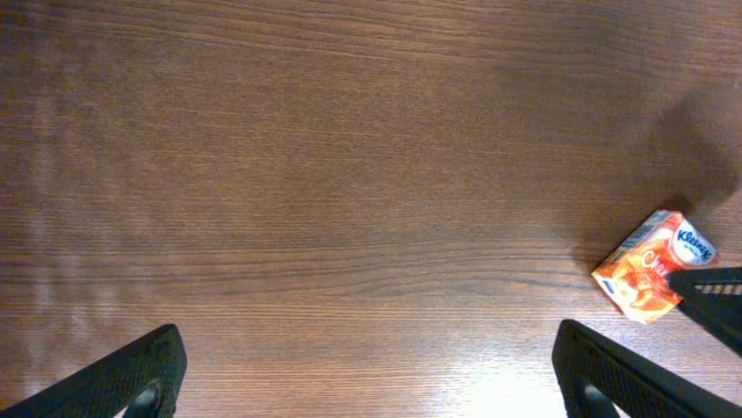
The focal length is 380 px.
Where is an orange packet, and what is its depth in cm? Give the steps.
Pixel: (666, 247)
Endpoints: (616, 305), (695, 229)
Span in the image = sqrt((695 - 616)^2 + (305 - 229)^2) = 110 px
Real span ≈ 7.9 cm
Distance from the camera = focal length * real span / span in the image = 380 * 7.9 / 110 = 27.3 cm
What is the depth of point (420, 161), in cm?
27.3
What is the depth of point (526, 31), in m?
0.28
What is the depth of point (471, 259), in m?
0.28
